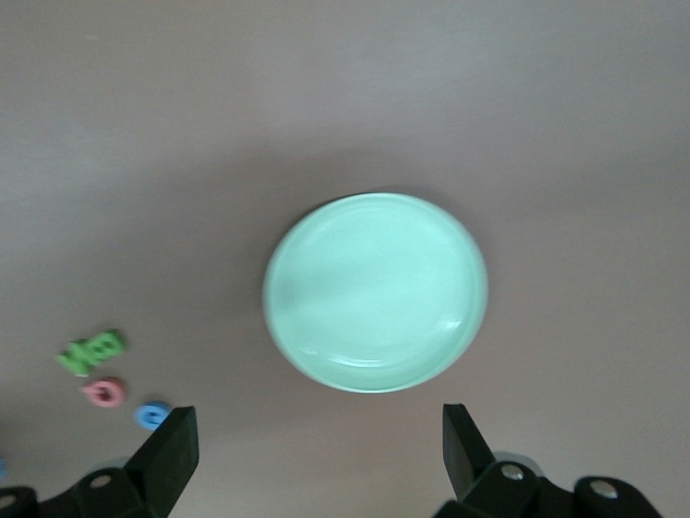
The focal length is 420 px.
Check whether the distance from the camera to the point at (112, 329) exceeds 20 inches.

No

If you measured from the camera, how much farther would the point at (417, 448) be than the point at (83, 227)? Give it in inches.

It's 3.4 inches deeper.

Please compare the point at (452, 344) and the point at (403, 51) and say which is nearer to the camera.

Closer: the point at (403, 51)

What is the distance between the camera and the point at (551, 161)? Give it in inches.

The depth is 14.5 inches.

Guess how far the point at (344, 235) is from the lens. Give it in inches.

Estimated at 15.1 inches.

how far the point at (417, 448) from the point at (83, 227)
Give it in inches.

About 16.2 inches.

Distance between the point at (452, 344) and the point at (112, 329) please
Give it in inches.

roughly 13.2 inches

